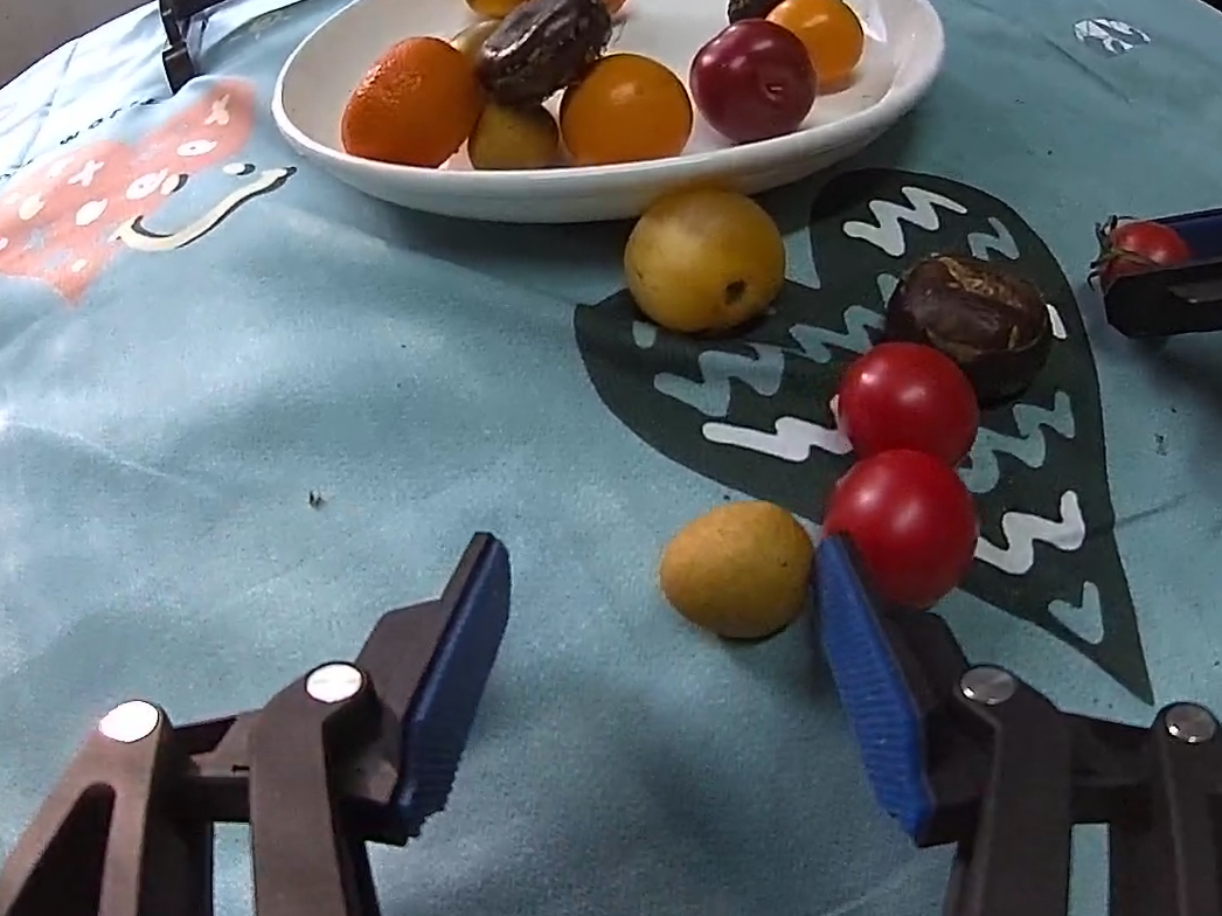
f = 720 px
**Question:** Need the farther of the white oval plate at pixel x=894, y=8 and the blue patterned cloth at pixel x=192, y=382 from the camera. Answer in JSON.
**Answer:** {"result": "white oval plate"}

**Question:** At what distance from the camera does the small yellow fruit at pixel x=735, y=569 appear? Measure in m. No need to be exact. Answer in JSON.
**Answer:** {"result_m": 0.12}

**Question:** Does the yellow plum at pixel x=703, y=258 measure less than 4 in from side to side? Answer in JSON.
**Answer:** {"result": true}

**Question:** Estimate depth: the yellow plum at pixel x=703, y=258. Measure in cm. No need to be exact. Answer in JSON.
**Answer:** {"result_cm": 16}

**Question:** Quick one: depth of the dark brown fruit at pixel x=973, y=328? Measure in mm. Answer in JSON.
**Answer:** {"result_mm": 151}

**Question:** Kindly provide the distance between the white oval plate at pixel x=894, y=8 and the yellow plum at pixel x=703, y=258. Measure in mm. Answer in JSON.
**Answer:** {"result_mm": 178}

